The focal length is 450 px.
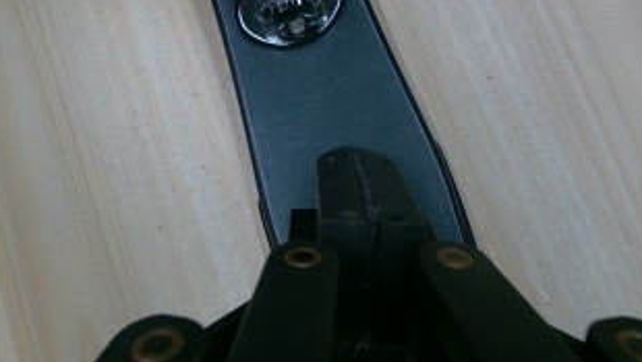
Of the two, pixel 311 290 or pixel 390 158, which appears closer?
pixel 311 290

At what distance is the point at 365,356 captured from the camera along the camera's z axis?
0.271 ft

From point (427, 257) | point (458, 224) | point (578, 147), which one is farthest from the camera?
point (578, 147)

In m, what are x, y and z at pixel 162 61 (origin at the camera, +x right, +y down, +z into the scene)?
(-0.048, -0.037, 0.134)

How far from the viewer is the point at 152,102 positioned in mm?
134

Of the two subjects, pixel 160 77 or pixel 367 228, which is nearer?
pixel 367 228

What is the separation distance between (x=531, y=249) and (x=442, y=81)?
52 millimetres

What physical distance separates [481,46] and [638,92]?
1.75 inches

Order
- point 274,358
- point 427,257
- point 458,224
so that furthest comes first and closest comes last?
1. point 458,224
2. point 427,257
3. point 274,358

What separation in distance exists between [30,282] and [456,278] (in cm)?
12.8

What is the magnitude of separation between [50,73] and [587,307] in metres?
0.17

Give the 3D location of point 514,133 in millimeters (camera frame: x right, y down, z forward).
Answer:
(54, -13, 126)

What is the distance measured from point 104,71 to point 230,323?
0.10 meters

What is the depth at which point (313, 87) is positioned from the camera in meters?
0.12

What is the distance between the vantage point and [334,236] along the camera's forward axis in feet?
0.25

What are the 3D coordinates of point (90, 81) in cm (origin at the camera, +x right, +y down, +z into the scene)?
(-7.1, -3.1, 13.6)

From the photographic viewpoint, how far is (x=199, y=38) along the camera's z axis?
0.13 metres

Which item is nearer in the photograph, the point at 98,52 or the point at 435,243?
the point at 435,243

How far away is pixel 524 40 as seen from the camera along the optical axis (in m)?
0.13

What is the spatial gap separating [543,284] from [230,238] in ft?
0.29

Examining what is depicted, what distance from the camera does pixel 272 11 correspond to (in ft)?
0.38

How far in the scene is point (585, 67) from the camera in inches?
4.96

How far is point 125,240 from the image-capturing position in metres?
0.13
